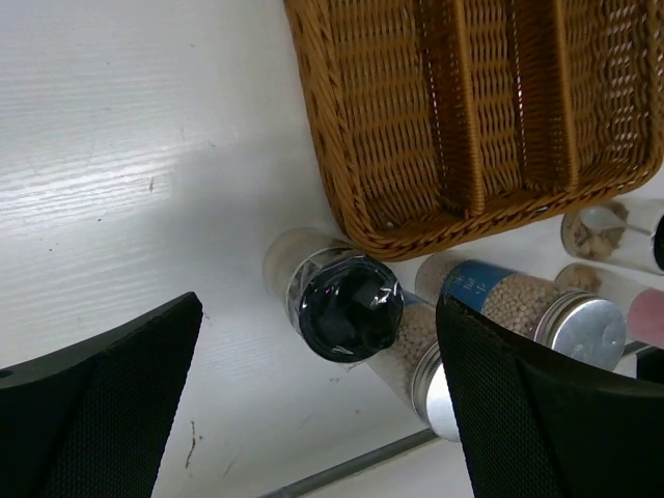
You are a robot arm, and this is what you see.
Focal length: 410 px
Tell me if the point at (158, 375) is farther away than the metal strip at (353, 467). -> No.
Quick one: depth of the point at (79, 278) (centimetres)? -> Roughly 27.2 cm.
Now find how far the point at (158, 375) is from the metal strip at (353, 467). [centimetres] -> Roughly 31.0 cm.
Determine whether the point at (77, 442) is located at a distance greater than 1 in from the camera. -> Yes.
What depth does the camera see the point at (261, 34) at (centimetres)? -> Roughly 28.2 cm.
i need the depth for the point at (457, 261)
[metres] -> Roughly 0.328 m.
